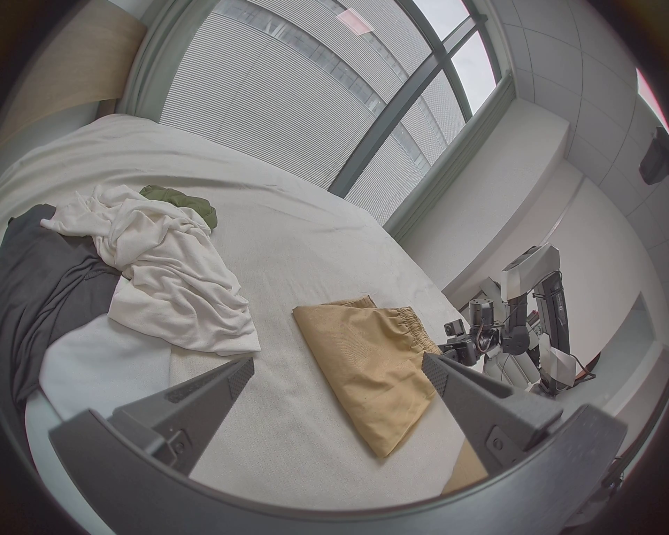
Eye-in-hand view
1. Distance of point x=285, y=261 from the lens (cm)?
37.4 centimeters
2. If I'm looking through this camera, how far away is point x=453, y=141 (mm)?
1406 millimeters
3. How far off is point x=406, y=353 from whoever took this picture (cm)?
31.8 centimeters
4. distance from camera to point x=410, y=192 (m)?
1.710 meters
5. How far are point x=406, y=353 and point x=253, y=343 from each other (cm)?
27.7 centimeters
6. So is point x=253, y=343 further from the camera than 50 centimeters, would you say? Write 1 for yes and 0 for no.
0
